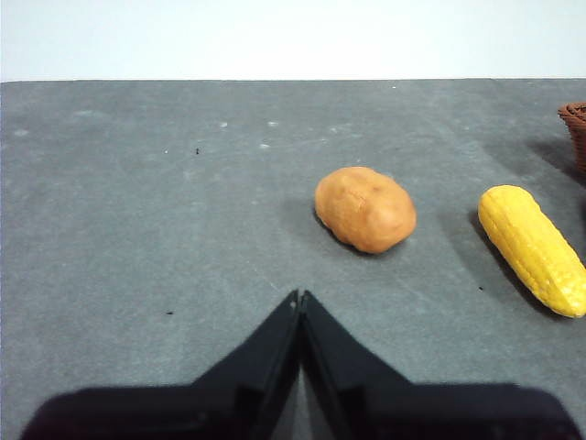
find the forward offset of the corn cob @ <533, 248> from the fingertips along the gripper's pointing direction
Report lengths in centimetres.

14.8 cm along the approach axis.

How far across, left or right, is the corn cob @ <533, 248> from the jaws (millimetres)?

Best guess: 161 mm to the right.

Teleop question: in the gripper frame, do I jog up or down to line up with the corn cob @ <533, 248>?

Move down.

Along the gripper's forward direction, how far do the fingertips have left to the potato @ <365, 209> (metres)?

About 0.169 m along the axis.

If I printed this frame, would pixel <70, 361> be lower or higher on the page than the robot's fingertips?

In the frame, pixel <70, 361> appears lower than the robot's fingertips.

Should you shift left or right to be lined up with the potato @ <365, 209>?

Confirmed: right.

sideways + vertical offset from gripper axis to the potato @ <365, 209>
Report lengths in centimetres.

Move 4.8 cm to the right and 2.6 cm down.

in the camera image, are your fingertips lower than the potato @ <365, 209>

Yes.

